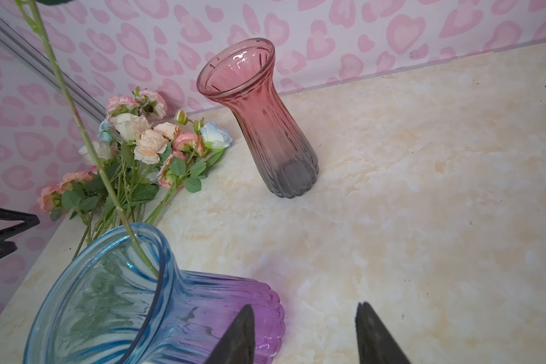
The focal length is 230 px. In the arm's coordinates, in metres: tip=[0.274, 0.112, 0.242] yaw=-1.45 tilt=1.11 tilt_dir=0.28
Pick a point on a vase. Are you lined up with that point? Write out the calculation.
Vase: pixel (272, 122)
Spot straight below the gripper: (360, 343)
Gap right in the picture ~ -0.065 m
Gap up in the picture ~ 0.226 m
Picture right, in the arm's axes = (cos(yaw), sin(yaw)) = (cos(-1.45), sin(-1.45)) = (0.121, -0.993)
Picture up, in the arm's axes = (-sin(yaw), cos(yaw)) = (0.993, 0.121)
Move = gap right * picture right + gap up * picture up = -0.065 * (0.121, -0.993) + 0.226 * (0.993, 0.121) = (0.217, 0.092) m
Goal = tip + move = (0.274, 0.112) + (0.217, 0.092) = (0.491, 0.204) m
Length of the move = sqrt(0.217**2 + 0.092**2) = 0.236 m
Lined up (within 0.02 m)? 0.236 >= 0.02, so no
